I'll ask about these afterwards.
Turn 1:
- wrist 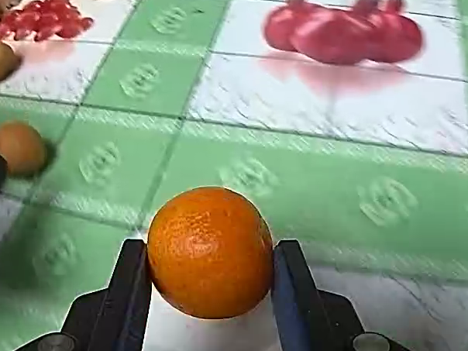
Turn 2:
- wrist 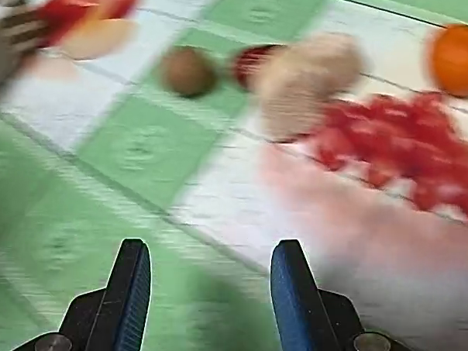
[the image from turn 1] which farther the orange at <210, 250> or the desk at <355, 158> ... the desk
